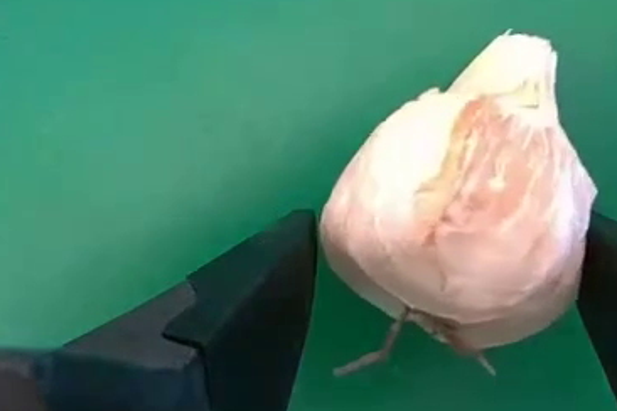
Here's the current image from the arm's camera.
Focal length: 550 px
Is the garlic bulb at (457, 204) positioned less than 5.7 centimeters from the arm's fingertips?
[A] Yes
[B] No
[A]
